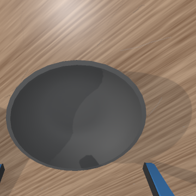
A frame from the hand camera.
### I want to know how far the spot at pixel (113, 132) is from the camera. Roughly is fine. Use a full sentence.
Along the camera's viewing axis, the spot at pixel (113, 132) is 16 cm out.

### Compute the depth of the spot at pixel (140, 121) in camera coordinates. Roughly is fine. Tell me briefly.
The spot at pixel (140, 121) sits 14 cm from the camera.

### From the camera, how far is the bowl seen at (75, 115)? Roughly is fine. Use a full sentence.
The estimated depth of the bowl seen at (75, 115) from the camera is 15 cm.

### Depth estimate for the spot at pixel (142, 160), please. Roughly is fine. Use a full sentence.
The z-distance from the camera to the spot at pixel (142, 160) is 20 cm.

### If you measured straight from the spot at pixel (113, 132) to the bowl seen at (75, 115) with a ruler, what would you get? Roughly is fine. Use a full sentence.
The distance of the spot at pixel (113, 132) from the bowl seen at (75, 115) is about 4 cm.

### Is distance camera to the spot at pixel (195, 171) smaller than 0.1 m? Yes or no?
No

